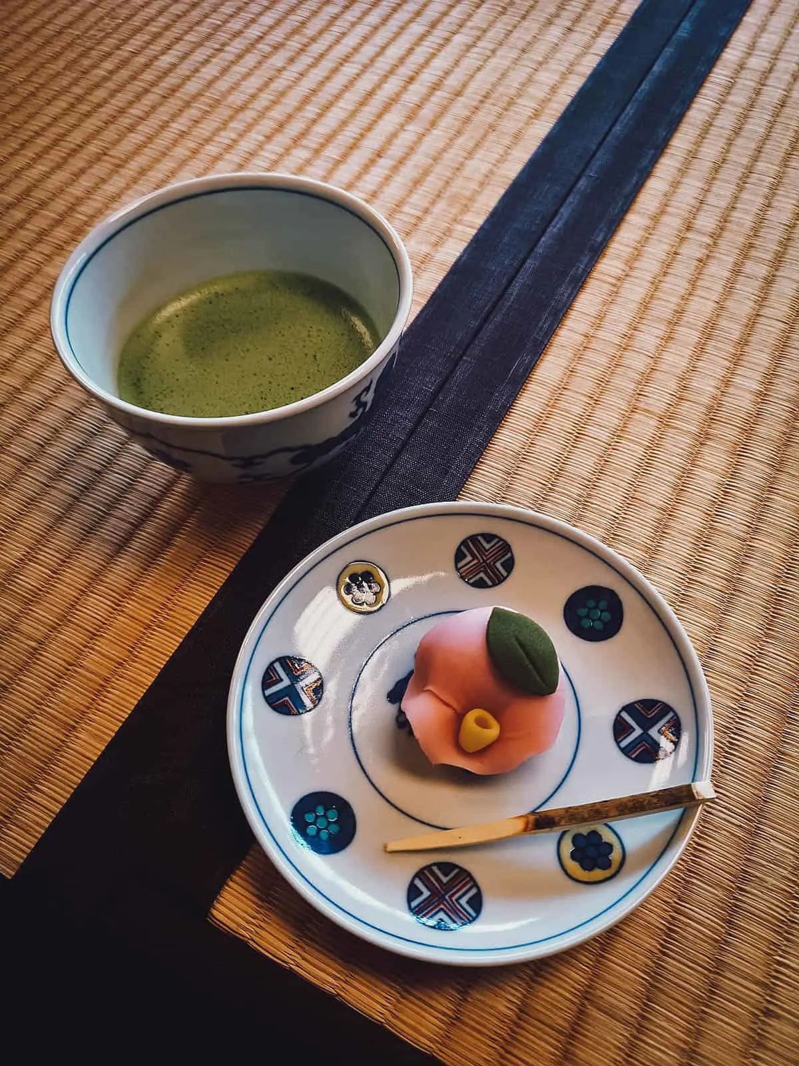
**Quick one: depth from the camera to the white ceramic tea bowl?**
389 millimetres

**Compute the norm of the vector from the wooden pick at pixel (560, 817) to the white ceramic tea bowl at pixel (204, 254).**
251 millimetres

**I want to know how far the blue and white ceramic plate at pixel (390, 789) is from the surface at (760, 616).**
151 millimetres

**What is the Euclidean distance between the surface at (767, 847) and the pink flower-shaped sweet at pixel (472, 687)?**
109 millimetres

